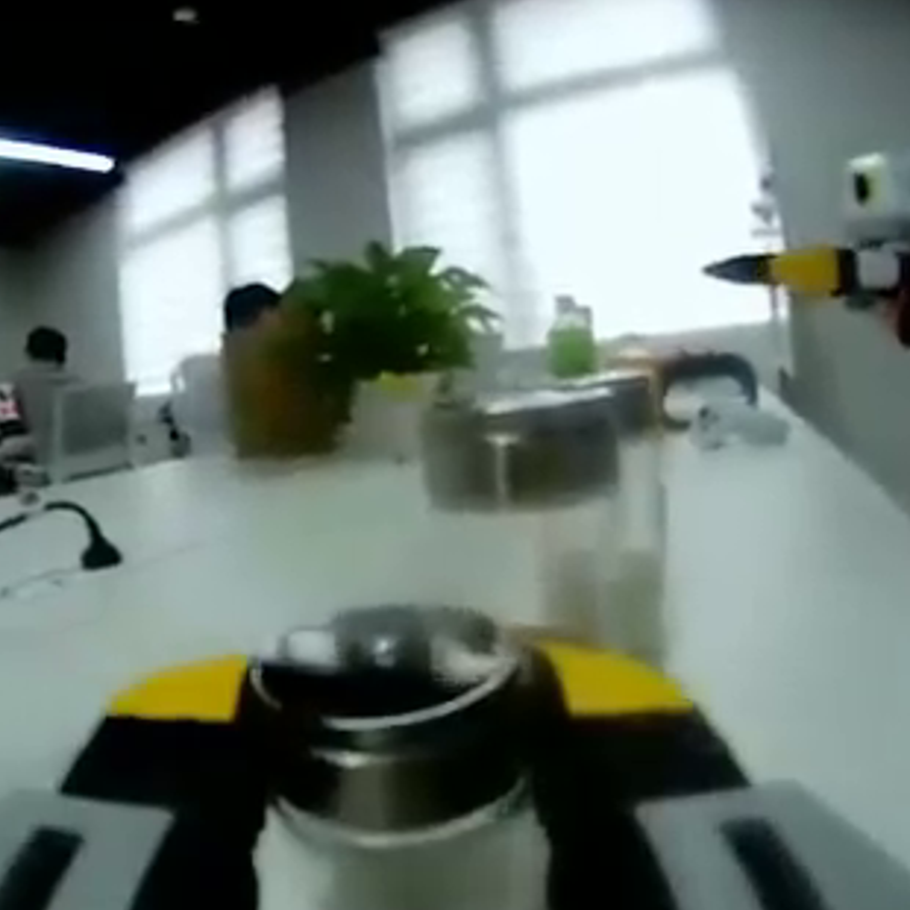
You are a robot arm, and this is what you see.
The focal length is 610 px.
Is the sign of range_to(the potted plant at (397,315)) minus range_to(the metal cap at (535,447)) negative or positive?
Positive.
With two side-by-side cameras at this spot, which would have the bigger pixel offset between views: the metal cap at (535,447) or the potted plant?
The metal cap.
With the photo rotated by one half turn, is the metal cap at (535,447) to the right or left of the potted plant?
Left.
